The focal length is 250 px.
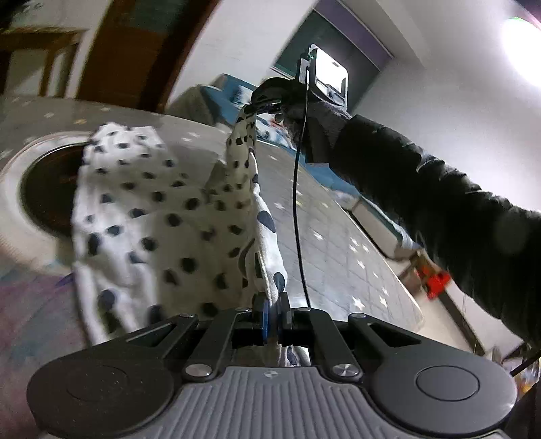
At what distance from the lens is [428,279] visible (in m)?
2.521

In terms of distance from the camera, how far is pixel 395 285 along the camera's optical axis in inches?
21.10

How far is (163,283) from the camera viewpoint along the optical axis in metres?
0.223

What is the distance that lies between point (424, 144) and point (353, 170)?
130.29 inches

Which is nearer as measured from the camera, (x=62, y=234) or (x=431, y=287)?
(x=62, y=234)

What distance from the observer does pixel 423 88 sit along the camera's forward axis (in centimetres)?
266.4

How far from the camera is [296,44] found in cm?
249.0

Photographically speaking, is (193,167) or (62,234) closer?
(62,234)

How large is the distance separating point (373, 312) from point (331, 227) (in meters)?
0.233

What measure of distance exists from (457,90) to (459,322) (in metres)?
3.068

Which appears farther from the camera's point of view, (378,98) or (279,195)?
(378,98)

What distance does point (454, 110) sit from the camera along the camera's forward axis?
2345 millimetres

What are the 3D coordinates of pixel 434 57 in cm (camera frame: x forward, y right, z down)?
(240.8, 240.6, -268.7)

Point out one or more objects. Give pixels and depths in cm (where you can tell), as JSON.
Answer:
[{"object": "black cable", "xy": [295, 219]}, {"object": "grey star-patterned mat", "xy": [338, 243], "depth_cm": 52.8}]

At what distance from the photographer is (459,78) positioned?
7.155 feet

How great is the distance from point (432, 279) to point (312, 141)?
9.704 feet

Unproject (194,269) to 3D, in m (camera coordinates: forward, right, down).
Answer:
(0.254, -0.082, 0.034)

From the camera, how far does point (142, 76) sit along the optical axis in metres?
1.721
